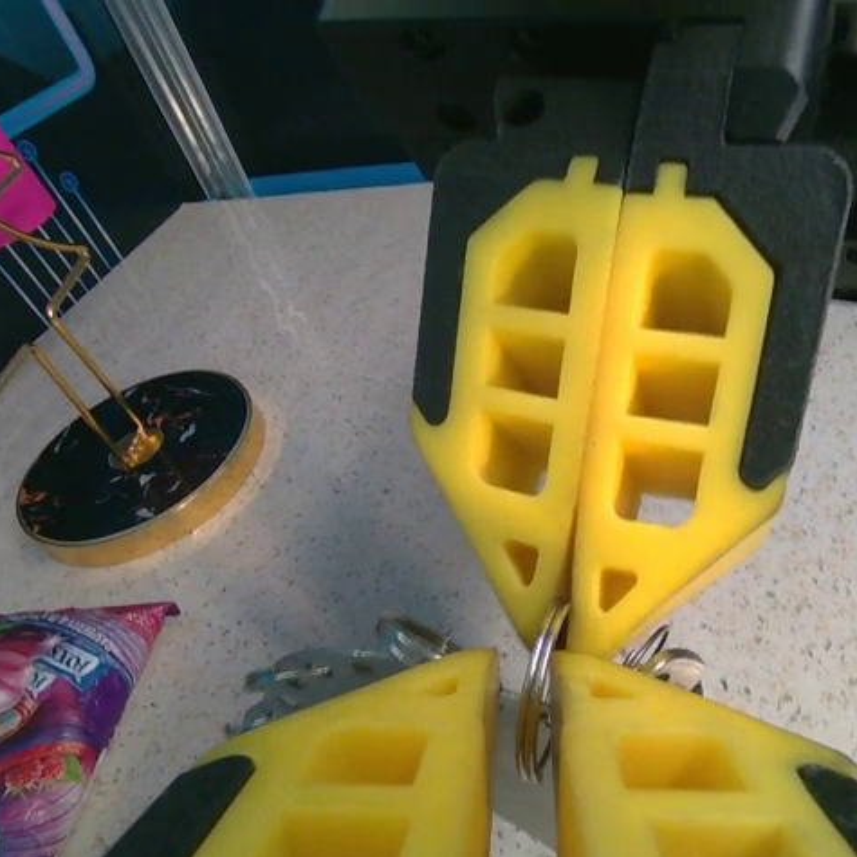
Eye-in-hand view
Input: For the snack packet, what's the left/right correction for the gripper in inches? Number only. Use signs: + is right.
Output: -8.8
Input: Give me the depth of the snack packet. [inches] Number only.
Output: 12.6
